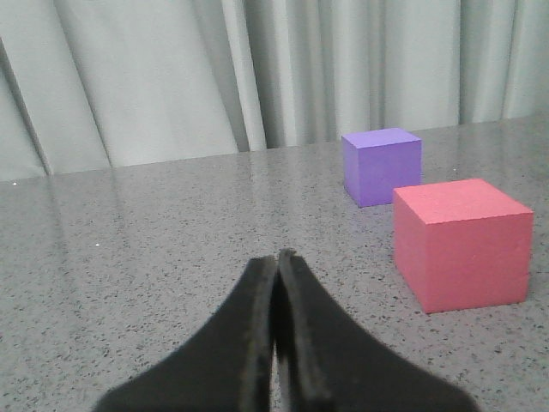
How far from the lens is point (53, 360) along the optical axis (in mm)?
248

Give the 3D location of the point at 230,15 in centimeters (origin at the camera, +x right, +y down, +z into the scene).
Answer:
(-6.3, -24.1, 59.7)

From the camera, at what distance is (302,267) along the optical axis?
11.1 centimetres

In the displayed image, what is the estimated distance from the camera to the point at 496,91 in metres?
0.658

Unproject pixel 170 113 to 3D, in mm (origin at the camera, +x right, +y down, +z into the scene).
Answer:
(-158, -110, 635)

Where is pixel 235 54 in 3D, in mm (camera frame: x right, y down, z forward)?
(-58, -193, 617)

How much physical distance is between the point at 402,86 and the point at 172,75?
35.2 centimetres

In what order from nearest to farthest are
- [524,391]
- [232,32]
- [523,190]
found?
[524,391] → [523,190] → [232,32]

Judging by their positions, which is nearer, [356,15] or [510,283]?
[510,283]

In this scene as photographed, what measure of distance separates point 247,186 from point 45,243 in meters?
0.218

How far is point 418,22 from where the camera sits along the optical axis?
62.3cm

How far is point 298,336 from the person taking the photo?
3.05 inches

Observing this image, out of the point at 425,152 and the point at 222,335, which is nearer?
the point at 222,335

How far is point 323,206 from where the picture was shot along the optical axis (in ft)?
1.372

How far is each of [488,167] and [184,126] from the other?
418mm

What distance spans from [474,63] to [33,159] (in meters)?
0.686

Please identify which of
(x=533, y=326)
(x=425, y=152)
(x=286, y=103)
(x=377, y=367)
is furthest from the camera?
(x=286, y=103)

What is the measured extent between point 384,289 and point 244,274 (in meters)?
0.191

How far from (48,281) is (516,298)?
0.335m

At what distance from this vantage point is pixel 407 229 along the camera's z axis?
26.5 centimetres

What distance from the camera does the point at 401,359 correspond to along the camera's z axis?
6.8 cm

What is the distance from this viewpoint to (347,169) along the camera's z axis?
438 mm

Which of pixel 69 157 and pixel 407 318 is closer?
pixel 407 318
